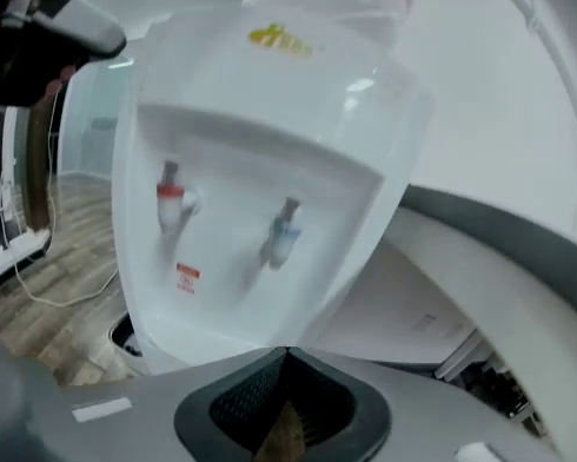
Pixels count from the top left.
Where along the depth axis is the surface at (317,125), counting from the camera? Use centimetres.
12.8 cm

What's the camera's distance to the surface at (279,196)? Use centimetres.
17.2 cm

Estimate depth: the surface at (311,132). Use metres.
0.130 m

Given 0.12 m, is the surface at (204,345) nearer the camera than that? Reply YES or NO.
NO

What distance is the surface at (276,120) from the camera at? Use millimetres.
128 mm

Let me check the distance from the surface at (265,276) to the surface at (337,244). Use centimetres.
9.2 cm

